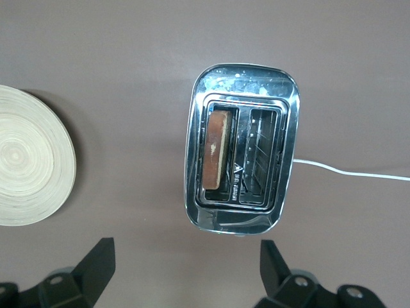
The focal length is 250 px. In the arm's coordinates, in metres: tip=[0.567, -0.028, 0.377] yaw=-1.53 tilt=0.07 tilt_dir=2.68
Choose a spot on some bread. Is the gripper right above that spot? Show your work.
Bread: pixel (217, 150)
Spot straight below the gripper: (201, 177)
Error right in the image ≈ 0.022 m
Error up in the image ≈ 0.039 m
Image right, in the arm's axes = (cos(yaw), sin(yaw)) = (cos(-1.53), sin(-1.53)) = (0.041, -0.999)
Image up, in the arm's axes = (-sin(yaw), cos(yaw)) = (0.999, 0.041)
Move = error right × image right + error up × image up = 0.022 × (0.041, -0.999) + 0.039 × (0.999, 0.041) = (0.040, -0.020) m
New position = tip + move = (0.567, -0.028) + (0.040, -0.020) = (0.607, -0.048) m
Length of the move = √(0.040² + (-0.020)²) = 0.045 m
Lined up (within 0.02 m)? 0.045 ≥ 0.02, so no
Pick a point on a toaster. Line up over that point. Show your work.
Toaster: pixel (240, 86)
Spot straight below the gripper: (201, 177)
Error right in the image ≈ 0.054 m
Error up in the image ≈ 0.119 m
Image right, in the arm's axes = (cos(yaw), sin(yaw)) = (cos(-1.53), sin(-1.53)) = (0.041, -0.999)
Image up, in the arm's axes = (-sin(yaw), cos(yaw)) = (0.999, 0.041)
Move = error right × image right + error up × image up = 0.054 × (0.041, -0.999) + 0.119 × (0.999, 0.041) = (0.121, -0.049) m
New position = tip + move = (0.567, -0.028) + (0.121, -0.049) = (0.688, -0.077) m
Length of the move = √(0.121² + (-0.049)²) = 0.131 m
Already lined up (within 0.02 m)? 0.131 ≥ 0.02, so no
